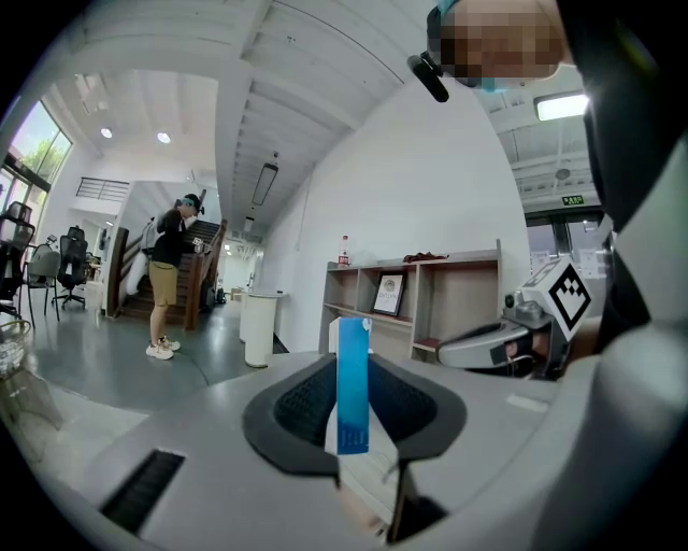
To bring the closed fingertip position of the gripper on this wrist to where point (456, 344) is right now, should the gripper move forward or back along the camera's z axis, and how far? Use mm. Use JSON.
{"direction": "forward", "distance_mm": 52}

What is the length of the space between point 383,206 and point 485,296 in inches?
28.27

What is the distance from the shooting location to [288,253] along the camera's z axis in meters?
2.286

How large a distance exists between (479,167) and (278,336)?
263.5cm

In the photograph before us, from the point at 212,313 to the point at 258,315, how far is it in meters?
2.527

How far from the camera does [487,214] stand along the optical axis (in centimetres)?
47.0

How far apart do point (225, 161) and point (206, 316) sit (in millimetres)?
2817

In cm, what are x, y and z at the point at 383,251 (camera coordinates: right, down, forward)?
(20.0, -12.4, 87.0)

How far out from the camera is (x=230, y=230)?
13.971 ft

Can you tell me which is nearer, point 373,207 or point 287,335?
point 373,207

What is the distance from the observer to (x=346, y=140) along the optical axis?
1.487 meters

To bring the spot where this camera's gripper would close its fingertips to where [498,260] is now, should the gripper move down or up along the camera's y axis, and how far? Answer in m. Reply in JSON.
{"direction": "up", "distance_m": 0.089}

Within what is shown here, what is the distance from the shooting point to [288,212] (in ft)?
9.150

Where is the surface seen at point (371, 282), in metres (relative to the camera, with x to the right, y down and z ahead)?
(0.128, 0.045, 0.836)

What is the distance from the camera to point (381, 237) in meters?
0.894

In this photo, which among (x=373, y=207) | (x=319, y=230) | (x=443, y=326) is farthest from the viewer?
(x=319, y=230)

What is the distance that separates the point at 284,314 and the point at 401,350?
1.766 meters

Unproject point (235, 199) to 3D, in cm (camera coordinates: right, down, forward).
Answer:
(-253.5, -170.1, 310.1)

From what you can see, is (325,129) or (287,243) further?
(287,243)

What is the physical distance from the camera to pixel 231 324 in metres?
2.507

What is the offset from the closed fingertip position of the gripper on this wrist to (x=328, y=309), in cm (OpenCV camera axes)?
(-12.8, 17.9, 92.8)

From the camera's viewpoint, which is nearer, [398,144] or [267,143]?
[398,144]

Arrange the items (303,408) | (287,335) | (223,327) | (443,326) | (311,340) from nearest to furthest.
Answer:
(303,408) < (443,326) < (311,340) < (287,335) < (223,327)

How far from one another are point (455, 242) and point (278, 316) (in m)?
2.340

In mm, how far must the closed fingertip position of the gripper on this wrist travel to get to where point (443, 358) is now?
132

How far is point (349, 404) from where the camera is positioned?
89 millimetres

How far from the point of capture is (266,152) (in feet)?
6.133
